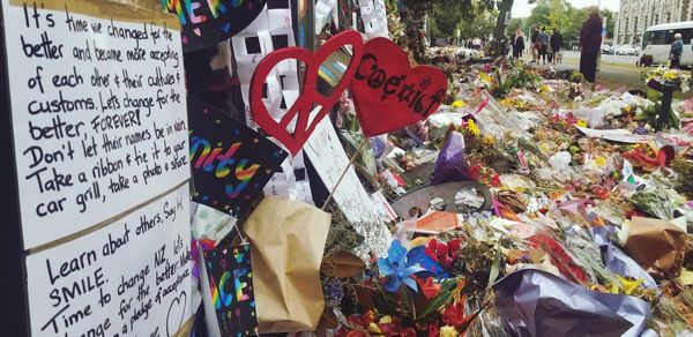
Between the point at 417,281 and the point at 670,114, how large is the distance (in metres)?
6.47

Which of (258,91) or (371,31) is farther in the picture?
(371,31)

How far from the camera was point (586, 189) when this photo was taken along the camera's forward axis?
4.36m

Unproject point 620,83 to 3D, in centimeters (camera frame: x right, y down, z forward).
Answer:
(716, -222, 1448)

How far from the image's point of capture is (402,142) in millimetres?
5121

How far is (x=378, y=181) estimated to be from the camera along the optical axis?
12.2ft

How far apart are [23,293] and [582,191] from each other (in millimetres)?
4174

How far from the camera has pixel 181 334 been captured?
58.0 inches

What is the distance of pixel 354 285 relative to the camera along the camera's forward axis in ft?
6.53

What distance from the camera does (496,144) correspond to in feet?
16.1

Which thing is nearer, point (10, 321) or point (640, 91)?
point (10, 321)

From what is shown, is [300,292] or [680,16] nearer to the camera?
[300,292]

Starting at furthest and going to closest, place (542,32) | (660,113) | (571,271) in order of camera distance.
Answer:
(542,32), (660,113), (571,271)

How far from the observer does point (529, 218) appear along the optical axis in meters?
3.28

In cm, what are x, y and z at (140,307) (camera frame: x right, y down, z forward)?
(-47, 31, 125)

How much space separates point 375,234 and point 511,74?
8763 millimetres

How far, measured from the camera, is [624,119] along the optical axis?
7473 millimetres

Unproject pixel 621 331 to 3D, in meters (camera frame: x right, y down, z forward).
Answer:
(1.02, 0.61, 2.06)

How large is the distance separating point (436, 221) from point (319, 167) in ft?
2.49

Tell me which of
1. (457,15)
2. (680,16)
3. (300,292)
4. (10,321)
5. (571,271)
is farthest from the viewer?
(680,16)

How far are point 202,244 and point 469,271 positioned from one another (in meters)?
1.17

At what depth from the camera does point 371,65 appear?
2.21m

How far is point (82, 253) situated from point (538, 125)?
631cm
